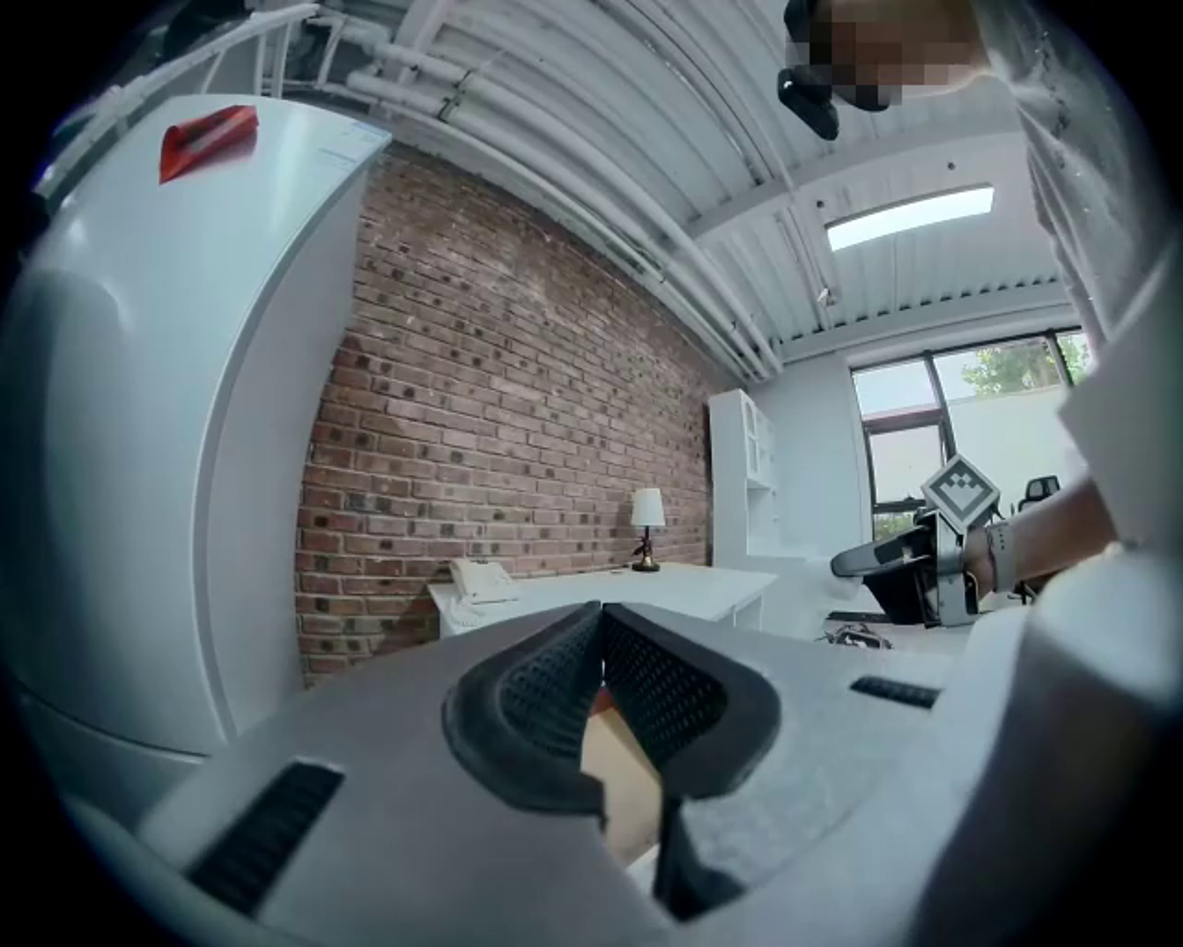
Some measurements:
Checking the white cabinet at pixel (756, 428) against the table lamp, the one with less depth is the table lamp.
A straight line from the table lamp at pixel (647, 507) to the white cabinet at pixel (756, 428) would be 139.8 cm long.
